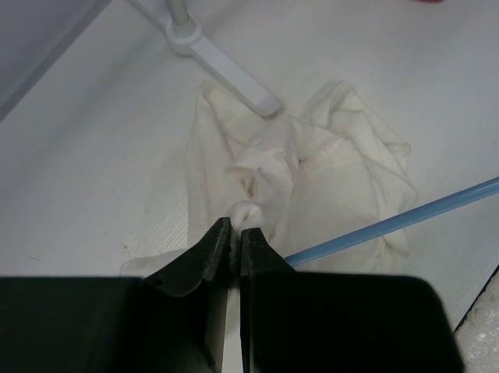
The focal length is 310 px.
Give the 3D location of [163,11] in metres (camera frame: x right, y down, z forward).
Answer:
(-0.127, -0.275, 0.462)

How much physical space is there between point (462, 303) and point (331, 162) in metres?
0.271

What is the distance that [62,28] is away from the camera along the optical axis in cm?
48.7

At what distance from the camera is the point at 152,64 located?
473 millimetres

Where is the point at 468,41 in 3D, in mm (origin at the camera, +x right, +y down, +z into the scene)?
(333, -226, 452)

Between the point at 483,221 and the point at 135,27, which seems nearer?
the point at 483,221

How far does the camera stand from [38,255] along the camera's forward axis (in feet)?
1.428

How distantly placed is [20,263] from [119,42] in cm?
36.8

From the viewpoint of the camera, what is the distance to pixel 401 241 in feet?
1.294

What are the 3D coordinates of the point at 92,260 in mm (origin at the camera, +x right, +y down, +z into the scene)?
(-218, 99, 430)

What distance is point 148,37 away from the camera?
0.481 meters

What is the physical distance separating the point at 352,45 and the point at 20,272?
0.594 metres

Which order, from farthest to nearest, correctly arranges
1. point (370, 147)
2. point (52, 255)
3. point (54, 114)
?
point (54, 114) > point (52, 255) > point (370, 147)

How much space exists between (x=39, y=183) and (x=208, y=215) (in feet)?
0.863

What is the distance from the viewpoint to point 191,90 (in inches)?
18.21

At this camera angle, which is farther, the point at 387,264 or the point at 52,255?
the point at 52,255

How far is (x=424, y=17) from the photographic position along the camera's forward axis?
1.514ft

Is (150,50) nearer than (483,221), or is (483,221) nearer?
(483,221)

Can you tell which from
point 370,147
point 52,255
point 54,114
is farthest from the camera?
point 54,114

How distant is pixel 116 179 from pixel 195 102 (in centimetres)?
16.4

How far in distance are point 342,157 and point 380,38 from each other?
25.6 cm

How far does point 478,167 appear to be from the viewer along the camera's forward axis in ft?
1.389

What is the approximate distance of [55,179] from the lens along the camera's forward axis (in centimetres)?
45.2
